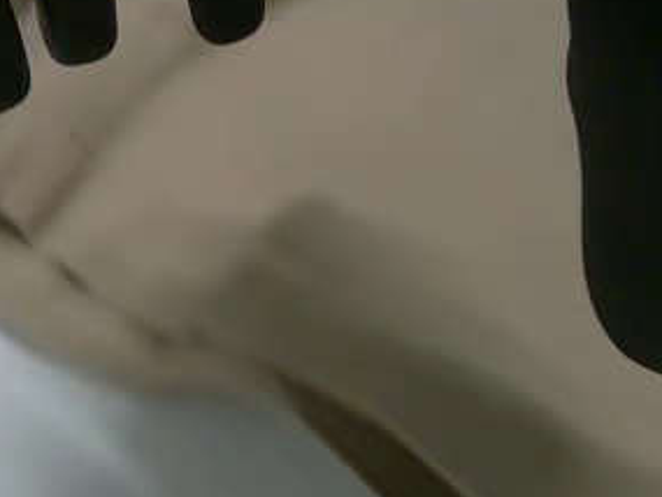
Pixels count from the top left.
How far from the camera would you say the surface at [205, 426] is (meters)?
0.217 m.
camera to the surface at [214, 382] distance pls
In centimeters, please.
22.5 cm.
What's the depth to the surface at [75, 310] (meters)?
0.257 m.
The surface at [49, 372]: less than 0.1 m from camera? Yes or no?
No.
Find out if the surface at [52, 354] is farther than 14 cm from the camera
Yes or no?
Yes.
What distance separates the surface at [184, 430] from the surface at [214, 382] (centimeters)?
1.4 cm.
